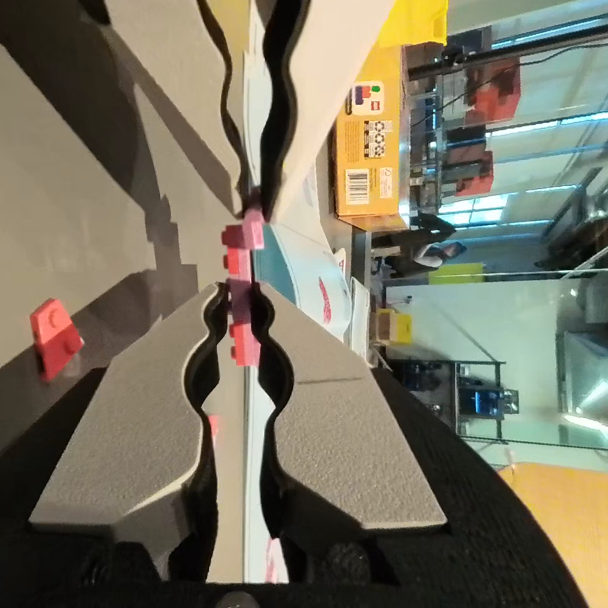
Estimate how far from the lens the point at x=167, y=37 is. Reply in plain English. 9 cm.
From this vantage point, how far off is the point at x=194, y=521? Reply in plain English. It's about 7 cm away.
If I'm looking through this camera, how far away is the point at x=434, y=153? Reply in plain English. 457 cm.
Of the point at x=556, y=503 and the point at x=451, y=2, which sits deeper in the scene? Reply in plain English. I think the point at x=451, y=2.
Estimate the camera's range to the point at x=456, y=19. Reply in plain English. I'd estimate 326 cm.
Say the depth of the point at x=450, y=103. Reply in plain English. The point at x=450, y=103 sits about 347 cm away.
